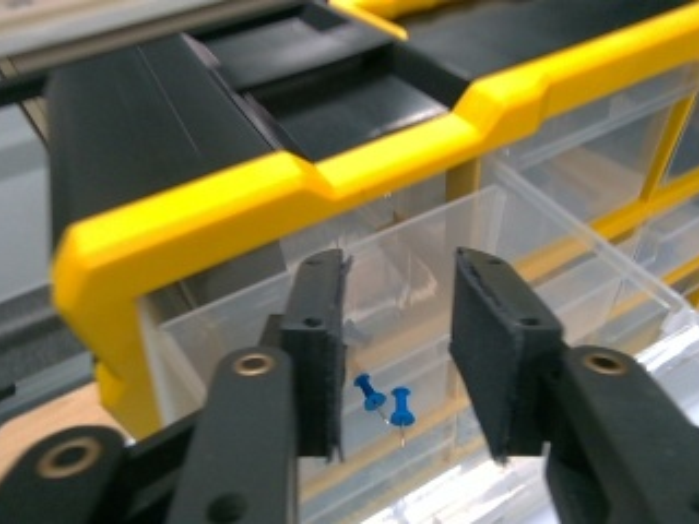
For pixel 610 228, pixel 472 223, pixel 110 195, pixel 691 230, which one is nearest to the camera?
pixel 110 195

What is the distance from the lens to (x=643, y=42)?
16.7 cm

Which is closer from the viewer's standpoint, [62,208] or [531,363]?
[531,363]

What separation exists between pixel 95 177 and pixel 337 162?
7.0 cm

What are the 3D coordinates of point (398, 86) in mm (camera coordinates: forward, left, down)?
(177, -18, -66)

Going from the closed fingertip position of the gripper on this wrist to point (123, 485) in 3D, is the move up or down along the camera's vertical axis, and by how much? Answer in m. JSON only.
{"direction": "down", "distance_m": 0.021}

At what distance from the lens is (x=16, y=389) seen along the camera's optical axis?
1.272 m

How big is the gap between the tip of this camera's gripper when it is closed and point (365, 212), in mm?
45

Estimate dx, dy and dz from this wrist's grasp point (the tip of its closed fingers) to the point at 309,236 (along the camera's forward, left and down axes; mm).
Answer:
(31, 22, -15)

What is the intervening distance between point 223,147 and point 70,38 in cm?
120.8

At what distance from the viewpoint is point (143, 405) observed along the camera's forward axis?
0.146 meters

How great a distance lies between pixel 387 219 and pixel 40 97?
37.36 inches

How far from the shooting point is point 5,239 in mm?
1282

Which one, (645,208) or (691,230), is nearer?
(645,208)

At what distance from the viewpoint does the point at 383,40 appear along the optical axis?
0.188 metres

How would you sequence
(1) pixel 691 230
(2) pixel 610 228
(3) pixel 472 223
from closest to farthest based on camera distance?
(3) pixel 472 223
(2) pixel 610 228
(1) pixel 691 230

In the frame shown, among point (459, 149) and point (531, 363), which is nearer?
point (531, 363)

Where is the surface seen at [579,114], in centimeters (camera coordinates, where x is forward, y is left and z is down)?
(17.2, -8.4, -5.4)

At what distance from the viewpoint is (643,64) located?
0.171 metres

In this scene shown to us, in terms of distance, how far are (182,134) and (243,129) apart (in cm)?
2.0

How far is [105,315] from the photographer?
0.121 meters

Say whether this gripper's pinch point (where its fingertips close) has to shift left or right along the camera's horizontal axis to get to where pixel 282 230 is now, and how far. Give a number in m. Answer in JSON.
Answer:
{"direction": "left", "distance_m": 0.028}

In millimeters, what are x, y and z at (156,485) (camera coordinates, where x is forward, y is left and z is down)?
(65, 27, 31)

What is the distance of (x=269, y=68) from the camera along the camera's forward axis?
0.599 ft

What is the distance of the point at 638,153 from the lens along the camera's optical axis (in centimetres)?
22.2

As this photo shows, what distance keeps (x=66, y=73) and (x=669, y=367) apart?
23.9 cm

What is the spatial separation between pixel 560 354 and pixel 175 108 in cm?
14.7
